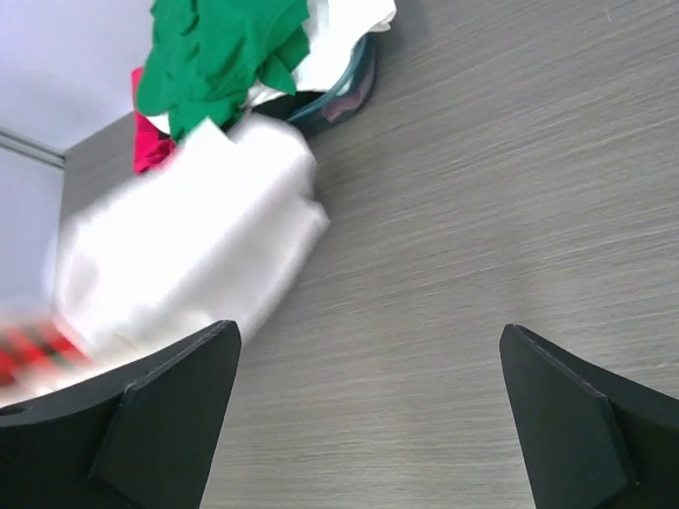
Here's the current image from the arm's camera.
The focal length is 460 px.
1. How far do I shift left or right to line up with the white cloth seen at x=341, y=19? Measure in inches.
left: 1.3 in
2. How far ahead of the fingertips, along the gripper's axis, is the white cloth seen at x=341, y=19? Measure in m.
approx. 0.407 m
